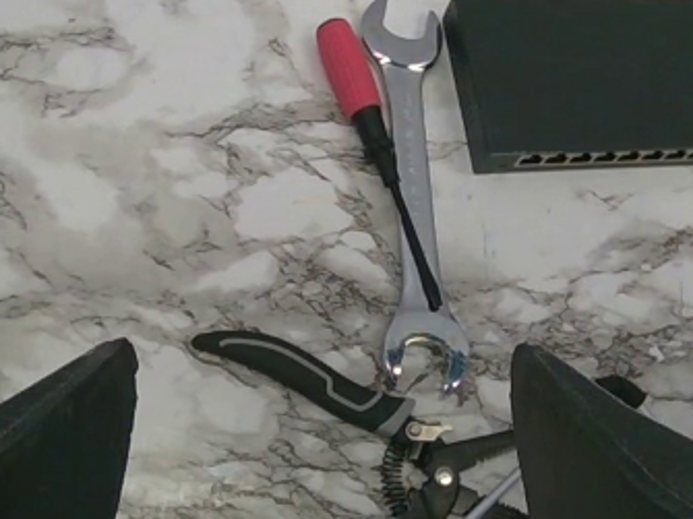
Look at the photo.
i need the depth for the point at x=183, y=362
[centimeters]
~37 centimeters
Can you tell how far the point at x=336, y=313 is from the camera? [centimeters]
~39 centimeters
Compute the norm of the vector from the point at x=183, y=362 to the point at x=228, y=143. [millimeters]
~116 millimeters
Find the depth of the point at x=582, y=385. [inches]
~5 inches
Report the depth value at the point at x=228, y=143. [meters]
~0.41 meters
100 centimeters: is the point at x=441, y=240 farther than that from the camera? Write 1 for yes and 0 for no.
0
